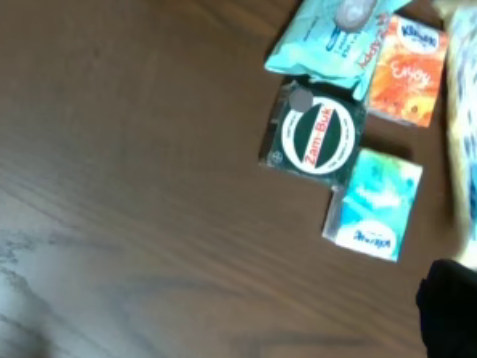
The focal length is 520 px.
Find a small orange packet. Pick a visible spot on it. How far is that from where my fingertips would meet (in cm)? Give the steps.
Where the fingertips would meet: pixel (159, 291), depth ≈ 9.5 cm
Small orange packet: pixel (408, 71), depth ≈ 37.9 cm
Forward = object depth − fingertip depth = 37.9 − 9.5 = 28.4 cm
Right of the fingertips ≈ 17.9 cm
Down from the fingertips ≈ -5.9 cm
Total distance = √(forward² + right² + down²) = √(28.4² + 17.9² + (-5.9)²) = 34.1 cm
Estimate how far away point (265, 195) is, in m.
0.40
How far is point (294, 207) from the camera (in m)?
0.40
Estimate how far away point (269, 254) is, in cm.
40.0
